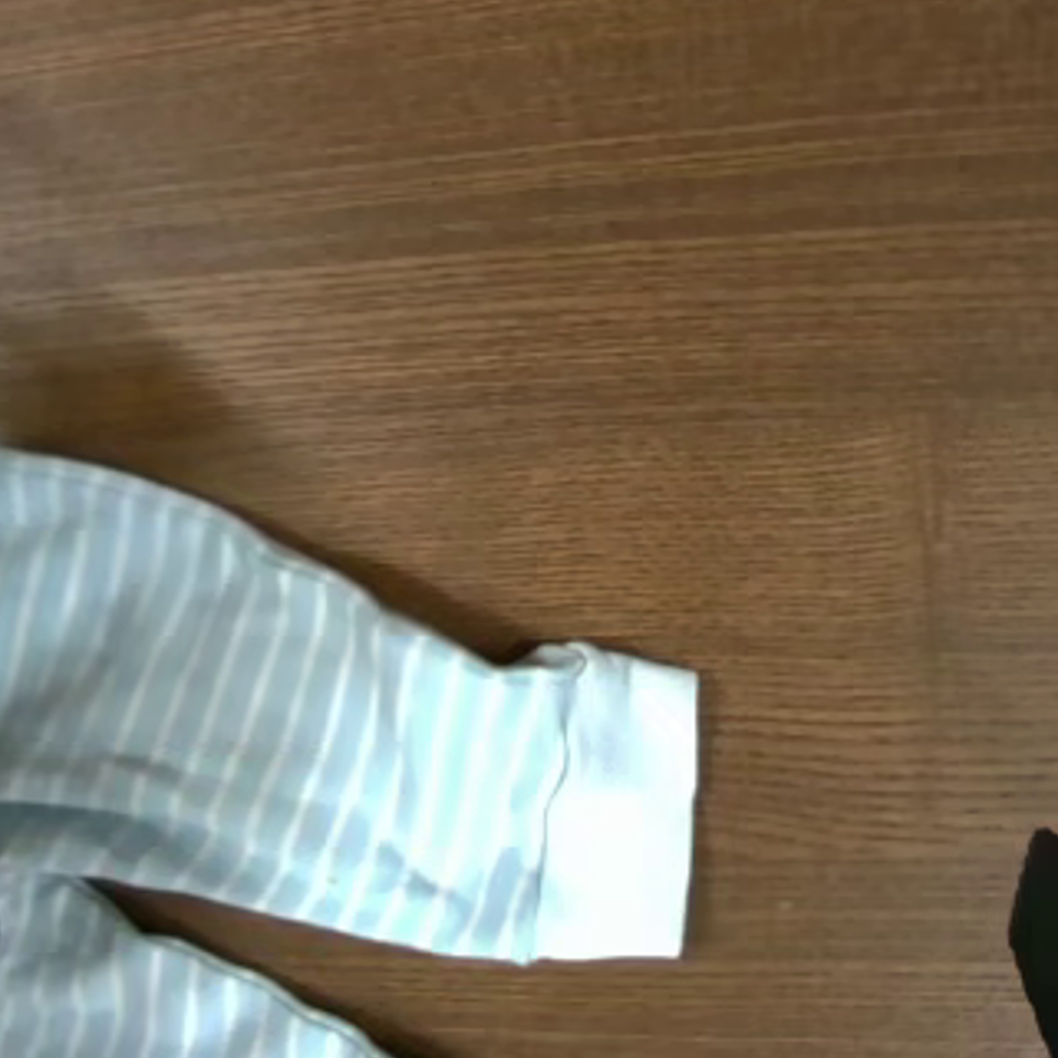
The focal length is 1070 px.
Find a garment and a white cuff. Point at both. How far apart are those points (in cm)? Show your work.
Garment: at (4, 644), depth ≈ 27.4 cm
White cuff: at (614, 884), depth ≈ 25.1 cm
Gap in the image plane ≈ 16.4 cm
Depth gap = 27.4 − 25.1 = 2.3 cm
Straight-line distance = √(gap in the image plane² + depth gap²) = √(16.4² + 2.3²) = 16.6 cm
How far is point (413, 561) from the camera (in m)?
0.263
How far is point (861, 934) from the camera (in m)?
0.249
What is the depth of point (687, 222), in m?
0.256
